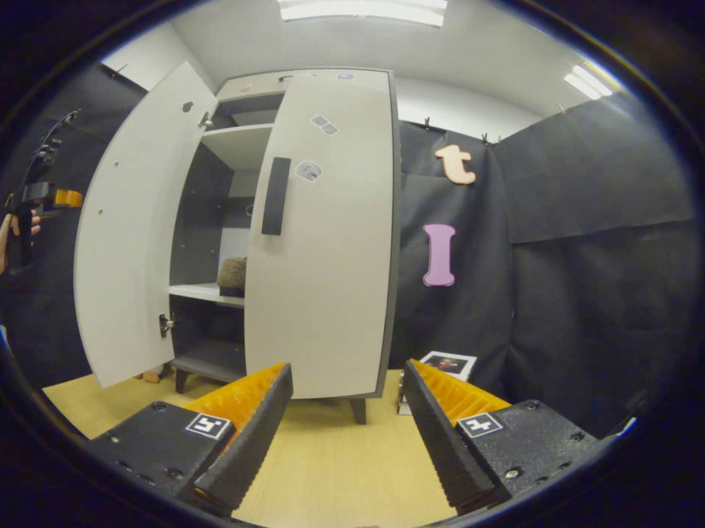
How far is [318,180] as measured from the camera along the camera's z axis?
39.4 centimetres

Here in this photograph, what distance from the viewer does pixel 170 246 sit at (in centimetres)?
42.8

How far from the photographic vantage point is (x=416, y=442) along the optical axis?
1.095 ft

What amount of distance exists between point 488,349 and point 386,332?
0.892m

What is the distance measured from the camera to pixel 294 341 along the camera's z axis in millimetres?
364

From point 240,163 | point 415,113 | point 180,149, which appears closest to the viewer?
point 180,149

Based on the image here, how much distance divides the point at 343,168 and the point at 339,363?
1.305 feet

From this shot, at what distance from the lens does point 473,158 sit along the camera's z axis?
1045 millimetres

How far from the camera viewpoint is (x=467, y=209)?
1.002 meters

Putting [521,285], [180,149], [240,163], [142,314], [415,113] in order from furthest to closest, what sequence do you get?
[415,113]
[521,285]
[240,163]
[180,149]
[142,314]

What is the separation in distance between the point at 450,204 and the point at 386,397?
93.1 cm

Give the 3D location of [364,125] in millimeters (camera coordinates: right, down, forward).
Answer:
(29, -338, 432)

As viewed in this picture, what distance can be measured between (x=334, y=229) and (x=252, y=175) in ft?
1.701

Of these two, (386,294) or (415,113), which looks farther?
(415,113)

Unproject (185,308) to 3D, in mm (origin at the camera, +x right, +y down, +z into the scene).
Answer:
(-421, 125, 488)

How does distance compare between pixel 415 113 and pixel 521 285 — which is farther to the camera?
pixel 415 113

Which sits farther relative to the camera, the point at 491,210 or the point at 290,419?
the point at 491,210

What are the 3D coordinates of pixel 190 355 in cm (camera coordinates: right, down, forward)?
(-39.2, 24.9, 44.1)

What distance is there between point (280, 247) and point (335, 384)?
291mm

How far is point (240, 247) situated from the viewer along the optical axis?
694 millimetres

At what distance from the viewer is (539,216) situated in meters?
0.825

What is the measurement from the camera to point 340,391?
38.1 cm

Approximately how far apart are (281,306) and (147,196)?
1.220 feet
